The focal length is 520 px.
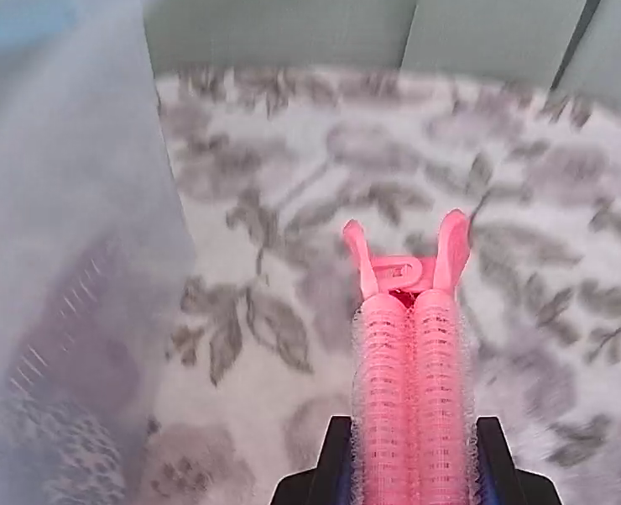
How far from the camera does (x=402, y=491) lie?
0.099 m

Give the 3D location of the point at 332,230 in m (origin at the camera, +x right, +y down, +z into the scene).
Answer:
(0.012, -0.012, 0.281)

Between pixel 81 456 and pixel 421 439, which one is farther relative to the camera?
pixel 81 456

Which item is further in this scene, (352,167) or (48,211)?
(352,167)

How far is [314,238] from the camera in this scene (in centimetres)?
27.8

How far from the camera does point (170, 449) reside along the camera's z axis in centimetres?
21.5

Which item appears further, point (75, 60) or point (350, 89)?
point (350, 89)

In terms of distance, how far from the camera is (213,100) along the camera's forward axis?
1.199ft

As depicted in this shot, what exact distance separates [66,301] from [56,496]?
0.219ft

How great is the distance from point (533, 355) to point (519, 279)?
0.044m

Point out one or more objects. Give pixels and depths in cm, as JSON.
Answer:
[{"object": "floral blanket", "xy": [580, 245], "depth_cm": 26.2}, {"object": "translucent plastic container", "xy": [16, 245], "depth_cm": 11.3}]

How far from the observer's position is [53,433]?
0.490 ft

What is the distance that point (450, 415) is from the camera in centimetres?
10.2

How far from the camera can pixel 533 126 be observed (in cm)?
32.7

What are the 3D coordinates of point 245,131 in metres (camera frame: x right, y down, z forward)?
(-0.045, -0.081, 0.340)

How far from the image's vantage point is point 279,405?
0.223m

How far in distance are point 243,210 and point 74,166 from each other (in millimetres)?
160

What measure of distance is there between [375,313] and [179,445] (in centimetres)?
14.2
